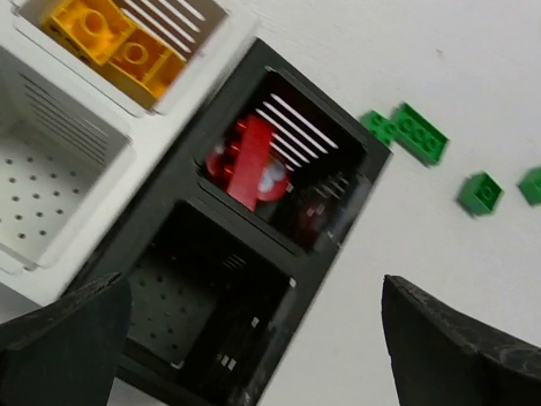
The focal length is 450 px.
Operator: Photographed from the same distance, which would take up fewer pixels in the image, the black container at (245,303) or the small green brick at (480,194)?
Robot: the small green brick
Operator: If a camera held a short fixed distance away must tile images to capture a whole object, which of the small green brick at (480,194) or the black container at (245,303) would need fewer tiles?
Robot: the small green brick
